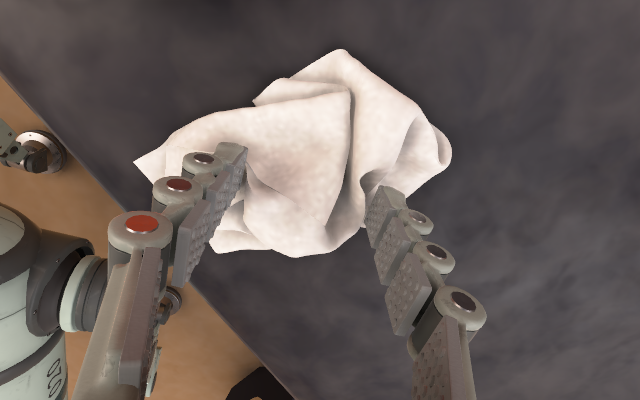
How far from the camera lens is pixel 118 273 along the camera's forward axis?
0.261 ft

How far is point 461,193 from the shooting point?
0.198 metres

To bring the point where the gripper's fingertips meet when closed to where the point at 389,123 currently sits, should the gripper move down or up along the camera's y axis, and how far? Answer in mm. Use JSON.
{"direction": "up", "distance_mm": 36}

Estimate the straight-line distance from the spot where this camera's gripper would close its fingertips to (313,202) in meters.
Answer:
0.006

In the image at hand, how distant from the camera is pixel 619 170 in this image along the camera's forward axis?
0.192 metres

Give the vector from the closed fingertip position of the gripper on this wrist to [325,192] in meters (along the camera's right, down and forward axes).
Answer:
(0.008, -0.005, 0.008)

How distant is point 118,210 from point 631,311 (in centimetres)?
87.4

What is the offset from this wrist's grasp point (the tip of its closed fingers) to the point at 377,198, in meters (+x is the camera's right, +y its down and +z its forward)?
(0.033, -0.002, 0.010)

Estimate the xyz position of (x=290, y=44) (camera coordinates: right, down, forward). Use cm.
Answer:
(-1.4, -7.5, 16.2)

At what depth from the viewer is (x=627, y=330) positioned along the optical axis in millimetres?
250

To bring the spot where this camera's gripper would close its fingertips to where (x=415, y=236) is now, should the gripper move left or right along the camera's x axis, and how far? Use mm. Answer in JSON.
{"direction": "right", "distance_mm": 41}

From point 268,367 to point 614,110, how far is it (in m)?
0.294

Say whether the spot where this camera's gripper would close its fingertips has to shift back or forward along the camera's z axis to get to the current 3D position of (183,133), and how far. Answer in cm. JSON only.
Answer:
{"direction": "forward", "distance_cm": 2.0}

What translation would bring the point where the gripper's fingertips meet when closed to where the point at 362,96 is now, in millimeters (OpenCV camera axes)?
(25, -49, 4)

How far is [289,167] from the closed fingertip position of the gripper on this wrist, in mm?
24

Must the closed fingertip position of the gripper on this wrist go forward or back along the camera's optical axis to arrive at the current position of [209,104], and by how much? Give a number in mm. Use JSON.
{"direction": "forward", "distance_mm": 24}

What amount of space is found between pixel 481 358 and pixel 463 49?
8.93 inches

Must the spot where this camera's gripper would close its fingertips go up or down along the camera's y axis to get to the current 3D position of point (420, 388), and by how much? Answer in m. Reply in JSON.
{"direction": "down", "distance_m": 0.048}

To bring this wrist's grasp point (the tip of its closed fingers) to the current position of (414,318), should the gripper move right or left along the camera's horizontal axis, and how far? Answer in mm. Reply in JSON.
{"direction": "right", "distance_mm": 35}

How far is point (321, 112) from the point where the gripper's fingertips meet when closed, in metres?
0.042
